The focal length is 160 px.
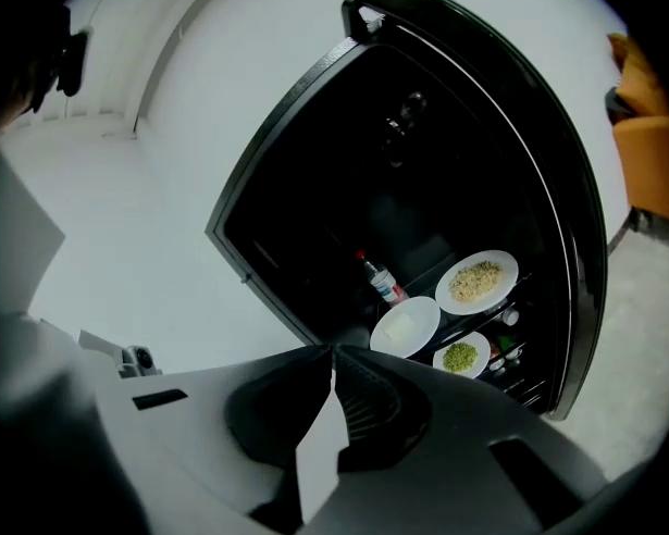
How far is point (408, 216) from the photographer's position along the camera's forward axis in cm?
41.7

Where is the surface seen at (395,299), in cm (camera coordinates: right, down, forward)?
(17.4, 9.2, 45.0)

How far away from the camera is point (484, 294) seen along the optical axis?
0.198 metres

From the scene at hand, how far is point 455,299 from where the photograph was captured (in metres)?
0.242

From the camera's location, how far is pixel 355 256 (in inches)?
18.14

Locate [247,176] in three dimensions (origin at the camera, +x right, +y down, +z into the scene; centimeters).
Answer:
(-10.7, -11.1, 17.2)

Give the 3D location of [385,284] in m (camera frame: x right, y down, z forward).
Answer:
(0.142, 0.047, 0.444)

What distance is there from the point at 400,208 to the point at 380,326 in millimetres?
311

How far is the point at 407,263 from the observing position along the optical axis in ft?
1.524

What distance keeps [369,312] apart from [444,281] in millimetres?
191

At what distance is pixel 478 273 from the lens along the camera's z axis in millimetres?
232

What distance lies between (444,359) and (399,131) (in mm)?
510

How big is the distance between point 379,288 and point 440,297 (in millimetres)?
193

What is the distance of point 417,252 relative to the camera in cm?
44.5

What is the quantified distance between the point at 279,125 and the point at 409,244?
419 millimetres

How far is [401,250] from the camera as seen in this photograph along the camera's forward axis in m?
0.456

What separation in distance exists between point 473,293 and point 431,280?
24.5cm

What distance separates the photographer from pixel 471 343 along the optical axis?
33.1cm
